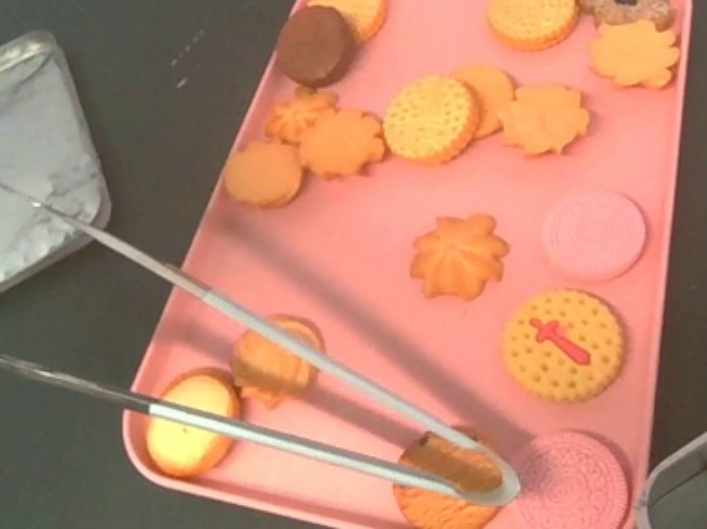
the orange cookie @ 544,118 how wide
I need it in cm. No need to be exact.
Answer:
4 centimeters.
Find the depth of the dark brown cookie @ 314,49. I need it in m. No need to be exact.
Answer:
0.42 meters.
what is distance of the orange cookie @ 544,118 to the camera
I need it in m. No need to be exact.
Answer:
0.37 meters.
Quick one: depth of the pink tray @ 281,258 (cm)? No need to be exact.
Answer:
38 centimeters.
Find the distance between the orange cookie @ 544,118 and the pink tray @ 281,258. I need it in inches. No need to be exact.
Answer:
6 inches.
